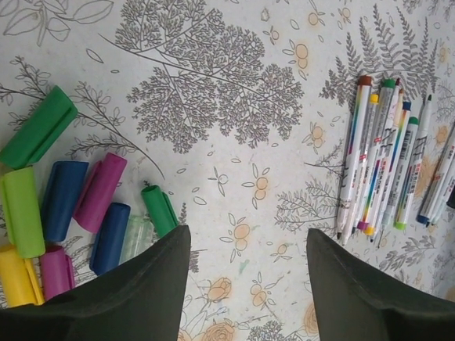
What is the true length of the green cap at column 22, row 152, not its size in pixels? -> 4.0 cm
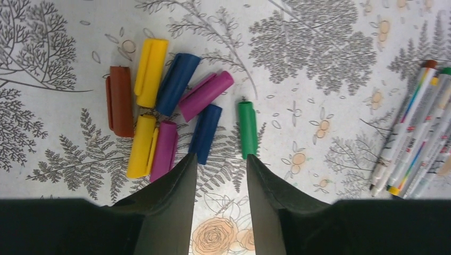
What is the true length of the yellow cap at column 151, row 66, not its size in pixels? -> 4.0 cm
